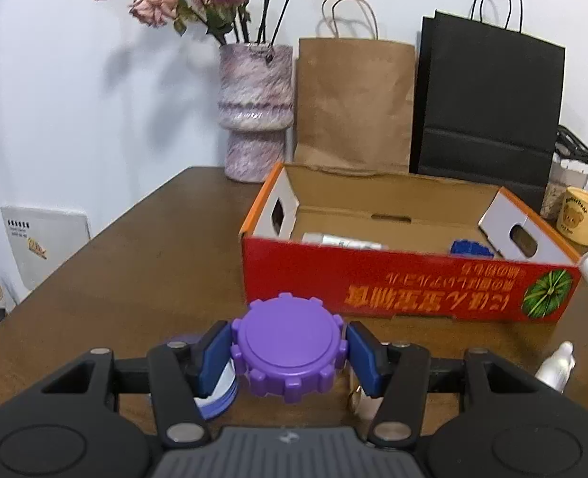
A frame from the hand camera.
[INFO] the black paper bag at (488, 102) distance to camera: 19 inches
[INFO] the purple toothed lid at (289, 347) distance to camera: 5 inches
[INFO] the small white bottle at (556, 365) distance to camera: 8 inches
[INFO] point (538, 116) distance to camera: 18 inches
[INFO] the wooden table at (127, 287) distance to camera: 13 inches
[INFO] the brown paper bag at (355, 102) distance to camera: 22 inches
